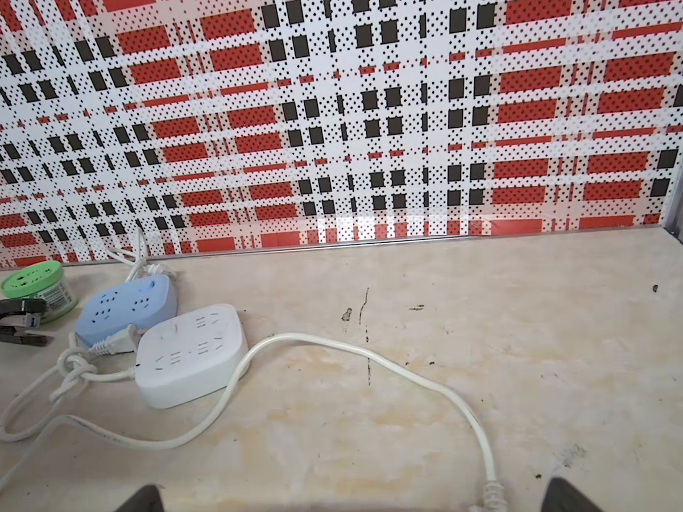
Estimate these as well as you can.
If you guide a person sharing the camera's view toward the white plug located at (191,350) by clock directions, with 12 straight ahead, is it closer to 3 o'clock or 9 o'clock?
9 o'clock
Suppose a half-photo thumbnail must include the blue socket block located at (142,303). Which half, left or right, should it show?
Left
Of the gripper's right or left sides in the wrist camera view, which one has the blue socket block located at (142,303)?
Left
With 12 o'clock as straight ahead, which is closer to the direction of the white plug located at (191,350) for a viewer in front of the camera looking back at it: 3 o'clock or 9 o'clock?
3 o'clock
